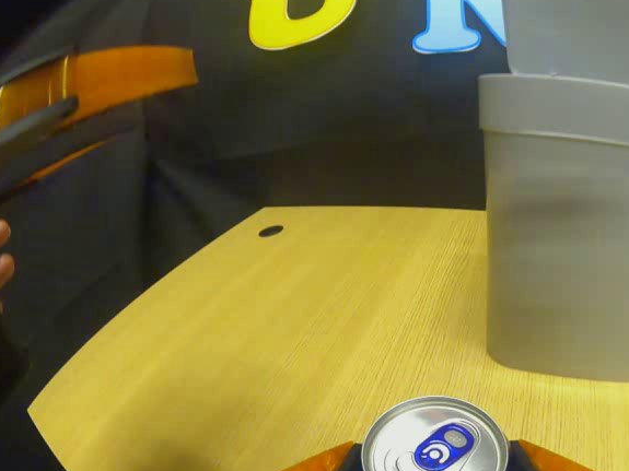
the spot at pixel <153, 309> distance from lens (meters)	0.548
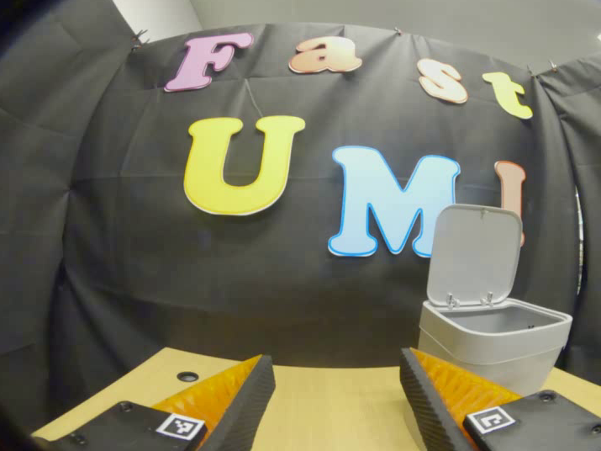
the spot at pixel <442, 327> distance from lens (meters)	0.331
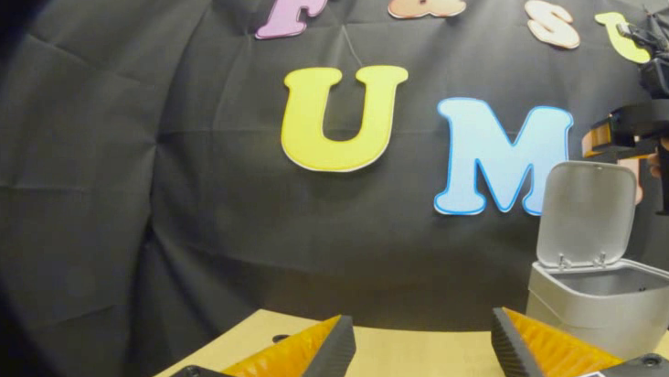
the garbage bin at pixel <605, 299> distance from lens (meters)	0.206
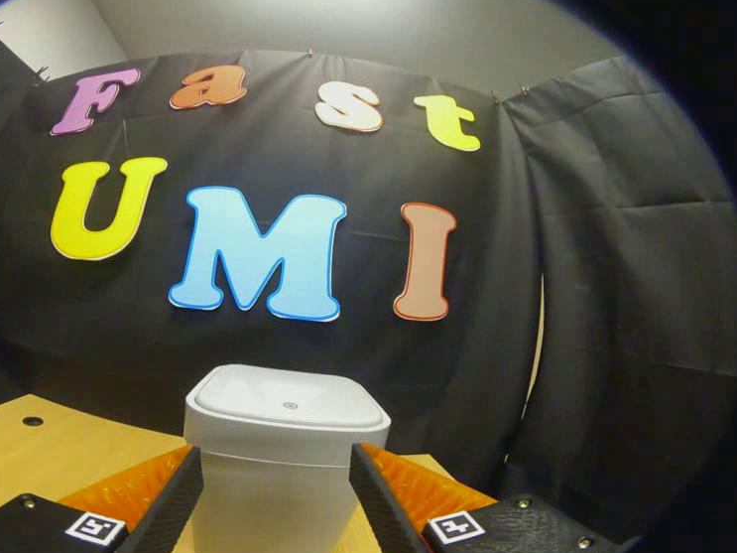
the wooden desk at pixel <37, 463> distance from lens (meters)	0.191
